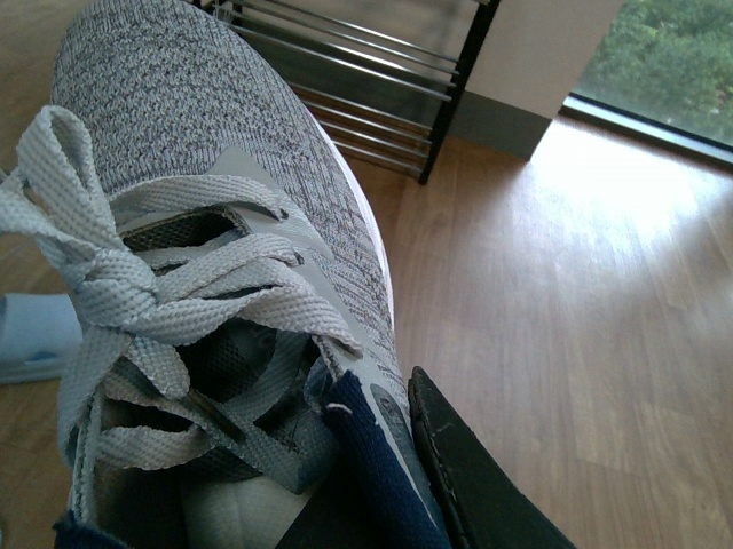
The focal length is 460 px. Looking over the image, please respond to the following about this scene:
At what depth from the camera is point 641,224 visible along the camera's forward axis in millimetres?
1093

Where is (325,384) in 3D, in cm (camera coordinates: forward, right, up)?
(7.6, -0.7, -1.7)

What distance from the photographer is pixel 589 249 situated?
0.966 m

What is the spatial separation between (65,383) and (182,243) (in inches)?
1.42

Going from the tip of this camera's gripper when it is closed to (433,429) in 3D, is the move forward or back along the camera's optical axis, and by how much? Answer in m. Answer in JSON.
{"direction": "back", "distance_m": 0.027}

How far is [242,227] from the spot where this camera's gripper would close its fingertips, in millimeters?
49

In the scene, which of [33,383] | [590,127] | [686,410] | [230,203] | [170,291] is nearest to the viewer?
[170,291]

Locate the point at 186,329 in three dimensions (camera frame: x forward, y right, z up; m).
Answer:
(0.073, -0.029, -0.008)

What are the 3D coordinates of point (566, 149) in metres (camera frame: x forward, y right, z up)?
(1.249, 0.549, 0.361)

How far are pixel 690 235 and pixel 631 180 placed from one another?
21.1cm

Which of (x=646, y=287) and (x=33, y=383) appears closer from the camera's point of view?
(x=33, y=383)

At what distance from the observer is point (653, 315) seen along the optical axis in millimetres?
886

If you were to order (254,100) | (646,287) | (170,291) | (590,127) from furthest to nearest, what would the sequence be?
(590,127)
(646,287)
(254,100)
(170,291)

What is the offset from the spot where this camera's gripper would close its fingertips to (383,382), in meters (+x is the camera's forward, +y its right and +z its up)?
(-0.020, -0.005, 0.004)

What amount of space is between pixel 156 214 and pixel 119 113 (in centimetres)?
4.9

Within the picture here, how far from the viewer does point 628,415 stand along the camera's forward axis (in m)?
0.717

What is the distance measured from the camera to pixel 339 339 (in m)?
0.079

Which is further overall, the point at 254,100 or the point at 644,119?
the point at 644,119

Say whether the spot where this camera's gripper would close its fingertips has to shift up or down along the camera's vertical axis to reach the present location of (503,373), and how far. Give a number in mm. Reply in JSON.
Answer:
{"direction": "down", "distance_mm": 123}

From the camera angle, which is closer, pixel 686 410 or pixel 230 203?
pixel 230 203

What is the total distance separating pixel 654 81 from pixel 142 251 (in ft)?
5.896

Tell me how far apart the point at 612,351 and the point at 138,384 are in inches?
33.90

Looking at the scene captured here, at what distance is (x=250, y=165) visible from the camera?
12.2cm

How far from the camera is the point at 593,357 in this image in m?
0.773

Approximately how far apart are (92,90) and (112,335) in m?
0.097

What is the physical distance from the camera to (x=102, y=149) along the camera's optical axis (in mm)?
120

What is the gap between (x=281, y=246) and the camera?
0.292 feet
